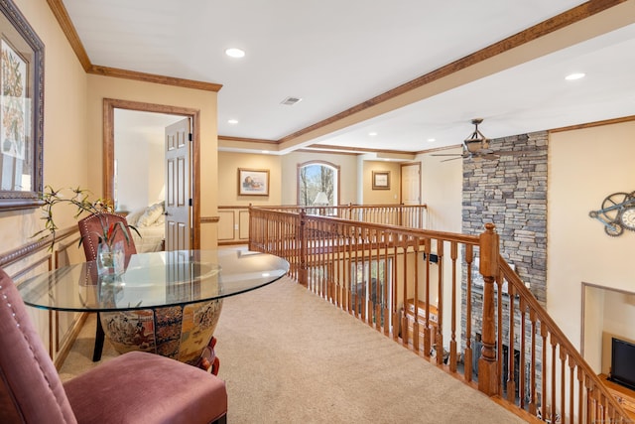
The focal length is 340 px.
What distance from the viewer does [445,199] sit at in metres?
8.44

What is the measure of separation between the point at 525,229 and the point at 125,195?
7.69 meters

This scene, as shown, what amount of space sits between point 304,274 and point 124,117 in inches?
151

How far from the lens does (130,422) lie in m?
0.94

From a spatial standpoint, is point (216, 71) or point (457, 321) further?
point (457, 321)

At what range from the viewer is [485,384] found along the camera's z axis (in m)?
1.92

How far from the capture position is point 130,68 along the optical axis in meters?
3.43

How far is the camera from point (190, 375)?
1.19m

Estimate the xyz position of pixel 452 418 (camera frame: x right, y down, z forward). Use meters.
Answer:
(0.68, 1.04, 1.69)

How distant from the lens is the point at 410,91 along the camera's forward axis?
382 cm

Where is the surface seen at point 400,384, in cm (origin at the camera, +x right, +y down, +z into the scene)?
(49, 102, 198)

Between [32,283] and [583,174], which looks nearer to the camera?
[32,283]

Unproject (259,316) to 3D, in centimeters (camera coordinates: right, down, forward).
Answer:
(-53, 95, 308)

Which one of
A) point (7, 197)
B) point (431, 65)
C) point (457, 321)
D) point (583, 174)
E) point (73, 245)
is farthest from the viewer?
point (457, 321)

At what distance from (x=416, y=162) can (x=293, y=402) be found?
27.8ft

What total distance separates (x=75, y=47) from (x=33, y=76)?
1320 millimetres

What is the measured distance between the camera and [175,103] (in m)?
3.78

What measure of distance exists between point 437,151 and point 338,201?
9.39ft

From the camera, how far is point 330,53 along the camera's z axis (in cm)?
305

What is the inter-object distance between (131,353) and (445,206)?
8.16m

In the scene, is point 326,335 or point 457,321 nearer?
point 326,335

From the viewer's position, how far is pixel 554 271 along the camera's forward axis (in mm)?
5953

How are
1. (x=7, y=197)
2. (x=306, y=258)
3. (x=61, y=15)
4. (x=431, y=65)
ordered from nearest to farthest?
(x=7, y=197) → (x=61, y=15) → (x=431, y=65) → (x=306, y=258)
